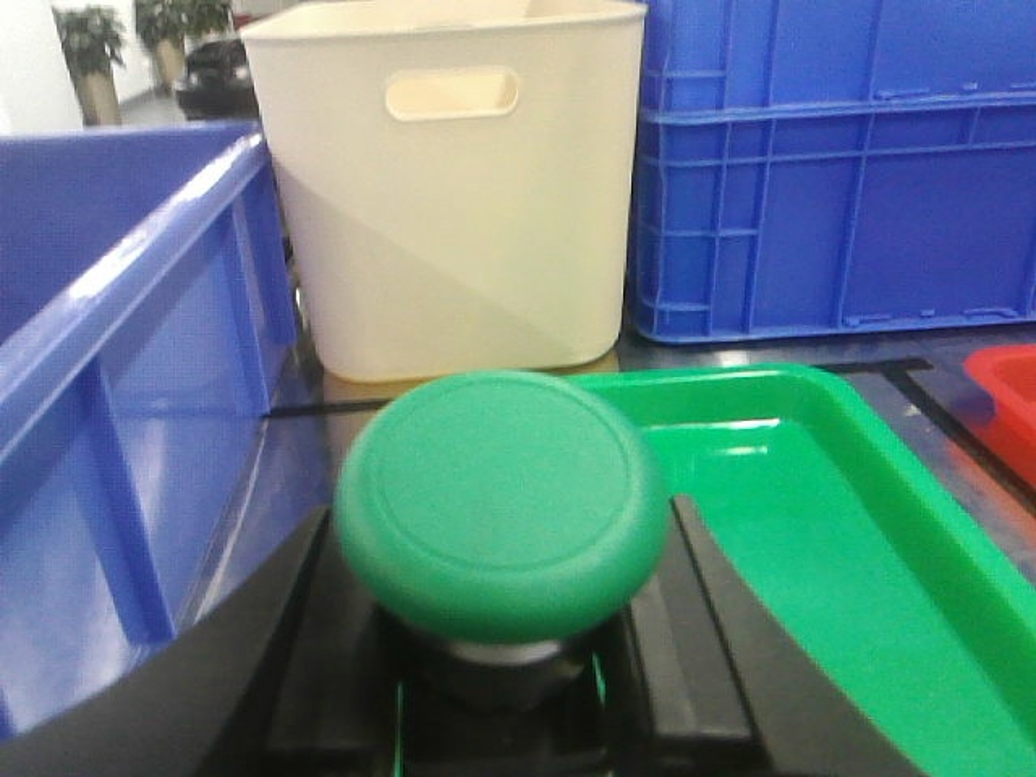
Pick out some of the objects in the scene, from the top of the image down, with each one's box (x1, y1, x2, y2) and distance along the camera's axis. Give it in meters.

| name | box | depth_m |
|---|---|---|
| beige plastic bin | [241, 0, 644, 380] | 0.491 |
| blue plastic crate | [641, 0, 1036, 112] | 0.501 |
| blue plastic crate | [628, 100, 1036, 343] | 0.551 |
| blue plastic bin | [0, 123, 295, 738] | 0.346 |
| green plastic tray | [573, 366, 1036, 777] | 0.357 |

